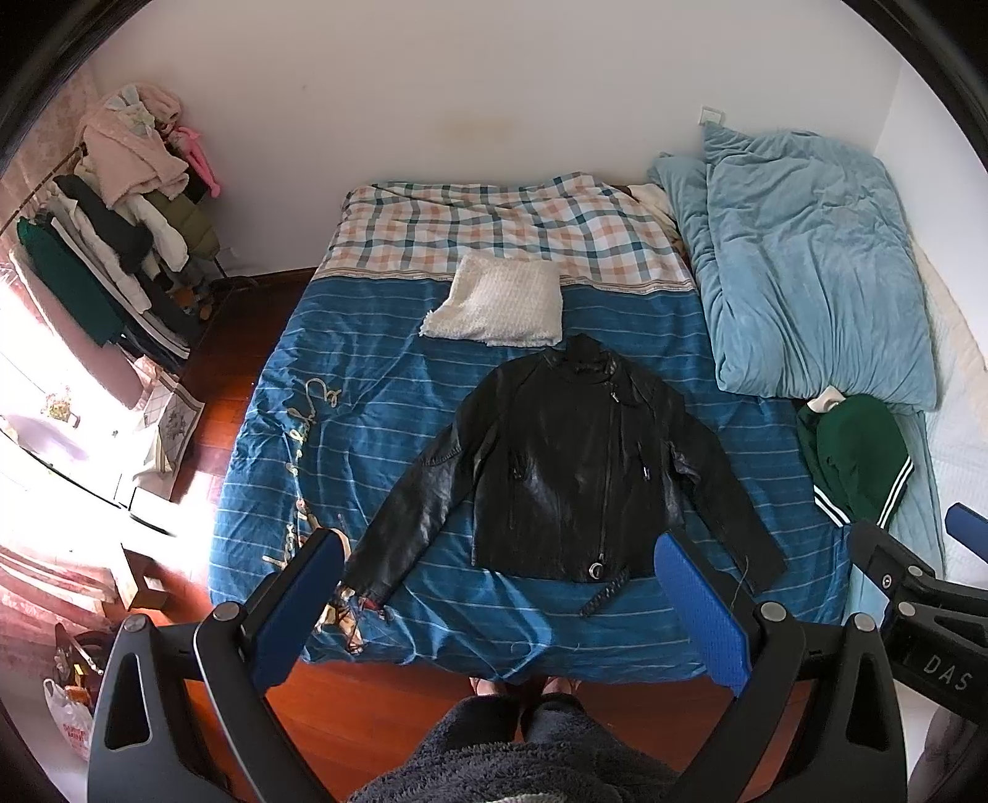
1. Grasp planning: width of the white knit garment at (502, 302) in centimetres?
33.2 centimetres
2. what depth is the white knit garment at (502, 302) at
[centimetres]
103.5 centimetres
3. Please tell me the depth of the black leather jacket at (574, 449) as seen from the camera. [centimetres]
90.6 centimetres
